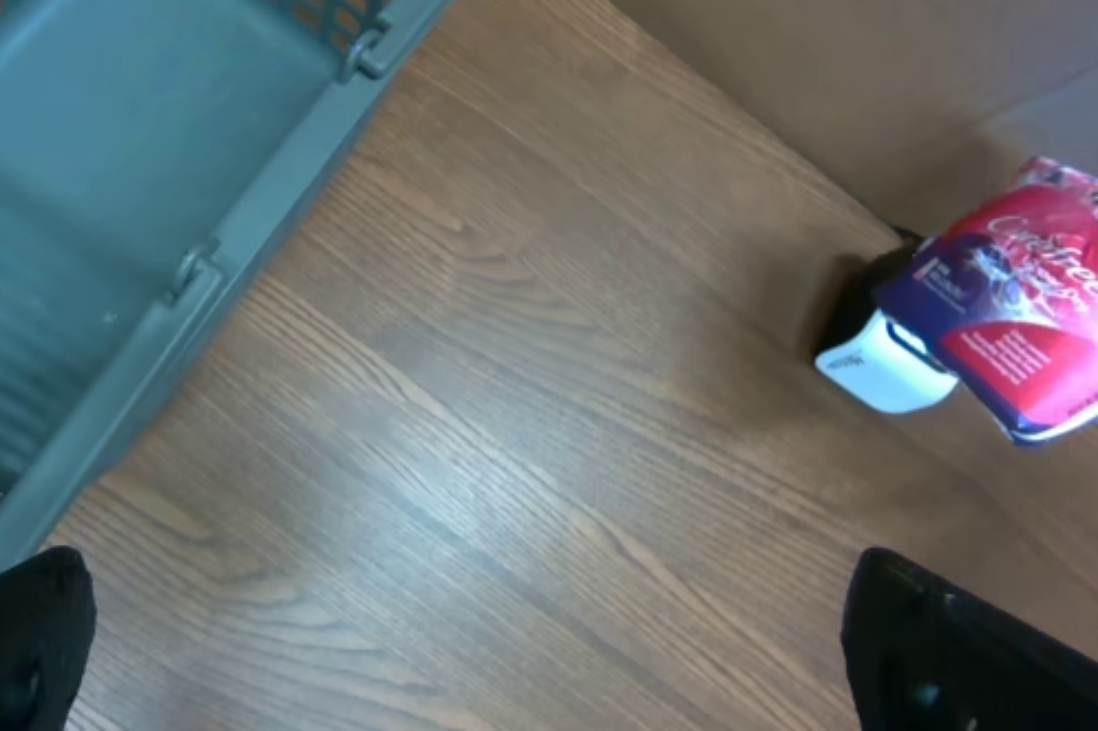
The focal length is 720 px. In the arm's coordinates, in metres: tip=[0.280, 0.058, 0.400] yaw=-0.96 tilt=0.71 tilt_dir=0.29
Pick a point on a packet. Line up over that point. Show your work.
Packet: pixel (1050, 299)
Spot straight below the gripper: (292, 506)
Offset right in the image ≈ 0.375 m
Offset up in the image ≈ 0.115 m
Image right, in the arm's axes = (cos(yaw), sin(yaw)) = (cos(-0.96), sin(-0.96)) = (0.574, -0.819)
Image up, in the arm's axes = (-sin(yaw), cos(yaw)) = (0.819, 0.574)
Move = offset right * image right + offset up * image up = 0.375 * (0.574, -0.819) + 0.115 * (0.819, 0.574) = (0.309, -0.241) m
New position = tip + move = (0.280, 0.058) + (0.309, -0.241) = (0.589, -0.183) m
Length of the move = sqrt(0.309^2 + (-0.241)^2) = 0.392 m
Lined up to begin with (within 0.02 m)? 0.392 >= 0.02, so no
